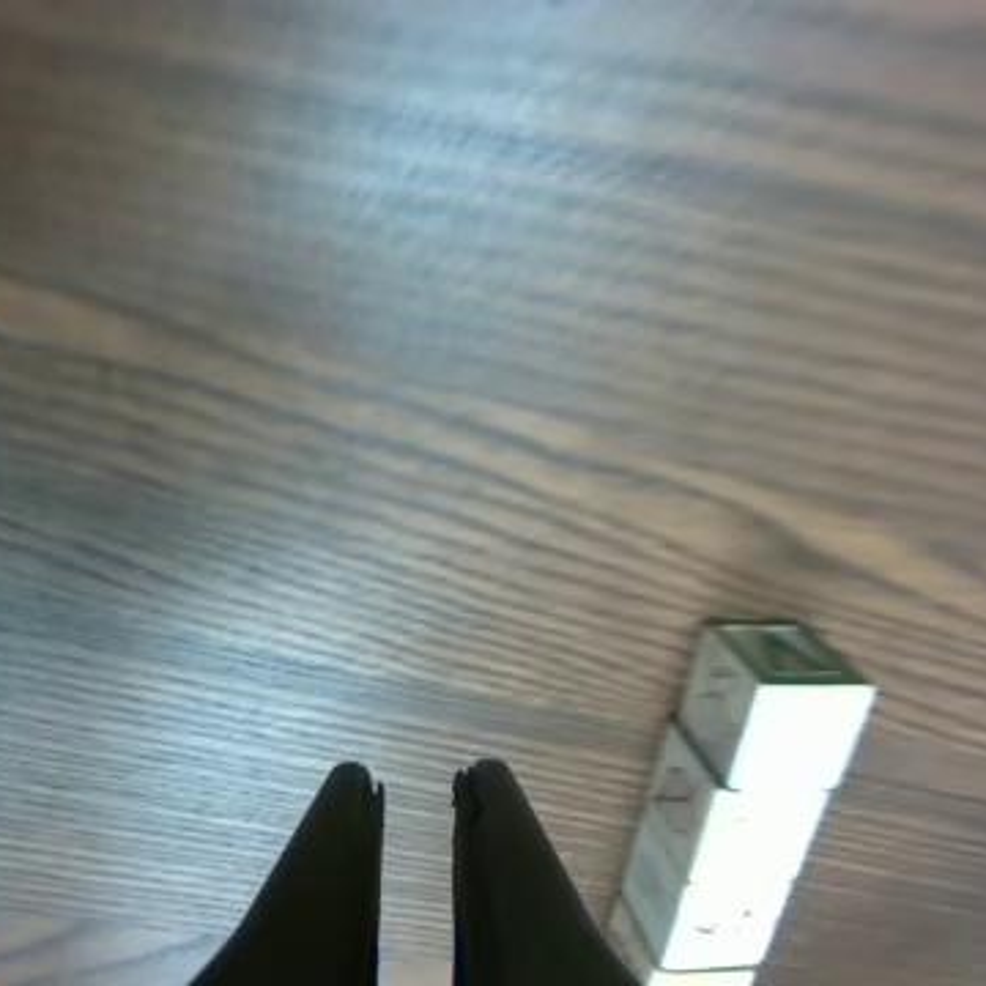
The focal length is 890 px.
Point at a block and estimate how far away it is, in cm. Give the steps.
Location: (776, 697)
Opposite edges: (680, 706), (869, 706)
Size in pixels = 869 - 680 = 189 px
Physical size ~ 4.4 cm
Depth = focal length * physical size / size in pixels = 890 * 4.4 / 189 = 20.7 cm
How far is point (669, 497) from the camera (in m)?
0.21
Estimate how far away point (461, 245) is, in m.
0.18
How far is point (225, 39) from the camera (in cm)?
16.0
